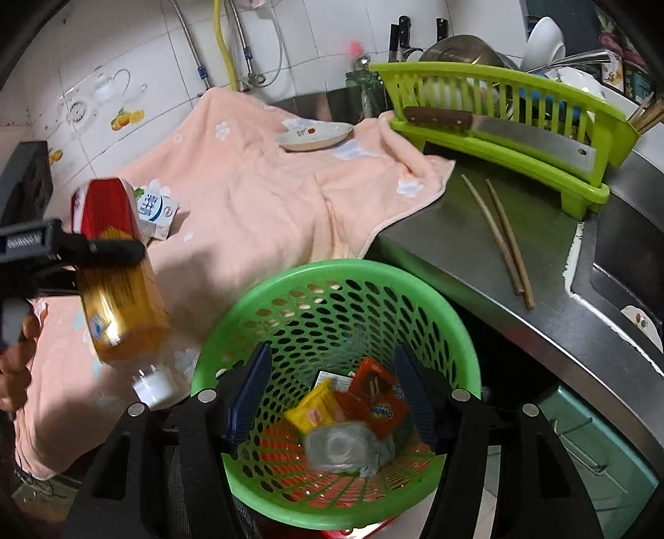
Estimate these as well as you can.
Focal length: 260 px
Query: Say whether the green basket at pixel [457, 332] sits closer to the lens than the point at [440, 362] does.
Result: yes
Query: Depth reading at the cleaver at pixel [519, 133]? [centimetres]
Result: 21.6 cm
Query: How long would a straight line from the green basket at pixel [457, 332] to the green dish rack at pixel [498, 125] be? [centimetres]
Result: 27.4 cm
